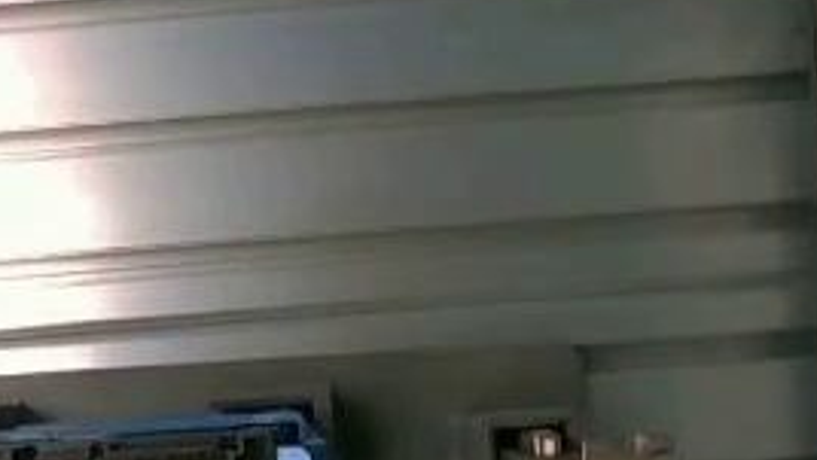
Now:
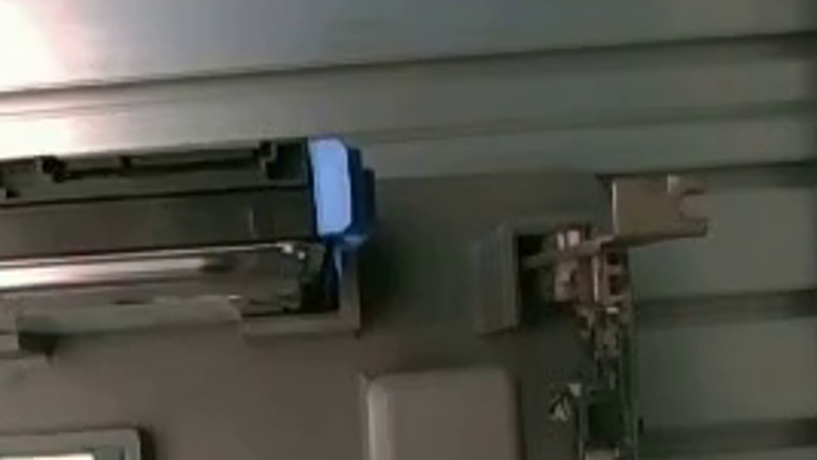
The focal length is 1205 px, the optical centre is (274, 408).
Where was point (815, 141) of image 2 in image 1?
[793, 312]
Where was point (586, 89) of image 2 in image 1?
[567, 261]
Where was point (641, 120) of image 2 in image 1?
[621, 292]
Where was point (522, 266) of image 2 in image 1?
out of view
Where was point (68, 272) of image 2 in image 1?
out of view
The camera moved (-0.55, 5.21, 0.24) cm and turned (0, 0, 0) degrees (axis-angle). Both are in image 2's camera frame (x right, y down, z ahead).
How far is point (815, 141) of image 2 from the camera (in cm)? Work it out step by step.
Same point in image 1: (793, 312)
Lens distortion: small
Without the rotation = (793, 312) rotated by (0, 0, 0) degrees = (793, 312)
Disparity in y = 312 − 141 = 171 px
Pixels from centre = 312 − 408 = -96 px
Depth = (focal length × move down − pixels from centre × move ahead) / disparity = (1205 × 5.21 − (-96) × 0.24) / 171 = (6278.05 − (-23.04)) / 171 = 6301.09 / 171 = 36.8 cm
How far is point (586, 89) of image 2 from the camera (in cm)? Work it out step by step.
Same point in image 1: (567, 261)
Lens distortion: small
Without the rotation = (567, 261) rotated by (0, 0, 0) degrees = (567, 261)
Disparity in y = 261 − 89 = 172 px
Pixels from centre = 261 − 408 = -147 px
Depth = (focal length × move down − pixels from centre × move ahead) / disparity = (1205 × 5.21 − (-147) × 0.24) / 172 = (6278.05 − (-35.28)) / 172 = 6313.33 / 172 = 36.7 cm
